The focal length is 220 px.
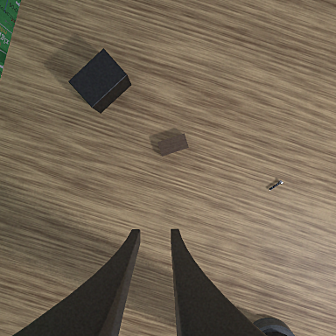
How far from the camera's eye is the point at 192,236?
0.377 m

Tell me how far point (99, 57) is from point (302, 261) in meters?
0.472

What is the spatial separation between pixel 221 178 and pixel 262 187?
0.239 feet

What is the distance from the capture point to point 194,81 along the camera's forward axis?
0.362 m

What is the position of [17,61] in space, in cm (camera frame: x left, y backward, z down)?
(25.1, -35.3, -17.6)

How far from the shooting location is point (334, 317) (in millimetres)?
392

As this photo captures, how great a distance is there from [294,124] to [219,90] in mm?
140

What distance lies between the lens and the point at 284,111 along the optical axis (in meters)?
0.369

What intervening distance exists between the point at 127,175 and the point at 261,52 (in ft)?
0.993

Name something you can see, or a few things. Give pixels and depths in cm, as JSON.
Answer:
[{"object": "box", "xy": [101, 81], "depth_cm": 31.3}, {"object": "block", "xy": [172, 144], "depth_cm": 35.4}]

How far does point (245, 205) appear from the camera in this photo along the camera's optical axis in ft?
1.235

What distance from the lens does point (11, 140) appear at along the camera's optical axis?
0.360 metres

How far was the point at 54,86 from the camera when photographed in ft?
1.171

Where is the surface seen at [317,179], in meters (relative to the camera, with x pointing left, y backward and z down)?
(-0.257, -0.377, 0.020)

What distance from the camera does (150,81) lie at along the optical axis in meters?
0.361
